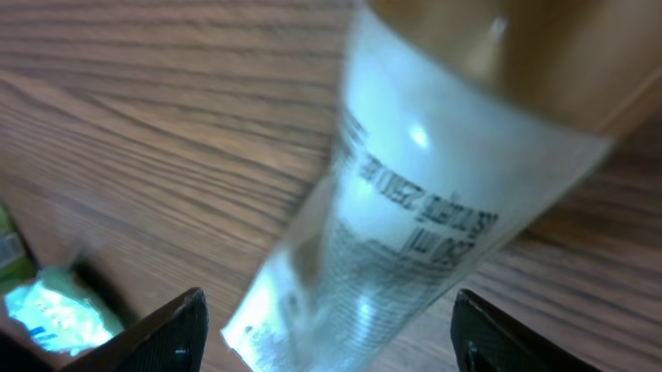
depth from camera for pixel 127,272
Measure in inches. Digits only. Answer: 8.4
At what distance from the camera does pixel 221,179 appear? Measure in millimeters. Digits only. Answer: 142
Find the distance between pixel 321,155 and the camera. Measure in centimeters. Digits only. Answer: 11.7
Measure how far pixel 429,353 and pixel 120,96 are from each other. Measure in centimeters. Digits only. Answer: 17.1
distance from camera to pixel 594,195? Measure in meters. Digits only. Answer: 0.087
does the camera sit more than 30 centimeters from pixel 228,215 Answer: no
